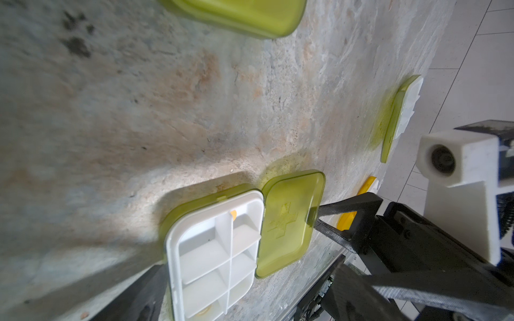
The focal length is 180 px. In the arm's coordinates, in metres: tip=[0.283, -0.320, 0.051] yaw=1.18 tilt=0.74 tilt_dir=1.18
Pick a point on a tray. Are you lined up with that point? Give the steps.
Tray: at (211, 249)
Where the gripper would land if lowered straight down: (226, 244)
Offset right in the picture ≈ -0.007 m
Offset up in the picture ≈ -0.004 m
Picture right, in the arm's axes = (cos(yaw), sin(yaw)) = (cos(1.18), sin(1.18)) = (0.381, 0.925)
Picture up, in the arm's axes = (-sin(yaw), cos(yaw)) = (-0.925, 0.381)
Move = offset right · picture right + offset up · picture up = -0.007 · (0.381, 0.925) + (-0.004) · (-0.925, 0.381) = (0.001, -0.008) m
Goal = tip + move = (0.283, -0.320) + (0.001, -0.008) = (0.284, -0.328) m
Distance to move = √(0.001² + (-0.008)²) = 0.008 m
Lined up (within 0.02 m)? 0.008 < 0.02, so yes
